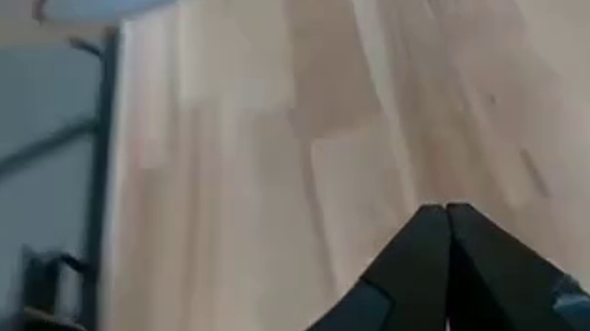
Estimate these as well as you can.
Input: In this picture, how far from the camera is the spot at (446, 75), in centimetres?
Output: 30.5
Input: Check which of the spot at (532, 262) and the spot at (351, 43) is farther from the camera.
Output: spot at (351, 43)
Input: What's the additional depth of the spot at (42, 232) compared with the spot at (317, 25), in centimetres?
Output: 148.6
Input: Estimate the distance between the camera and the spot at (236, 292). Measure in centimetres.
Output: 31.4
Input: What's the distance from my viewpoint to the spot at (287, 96), in centimetres?
Output: 36.0
Input: From the spot at (287, 96), how far is the spot at (532, 262), in centimetres?
Output: 29.0
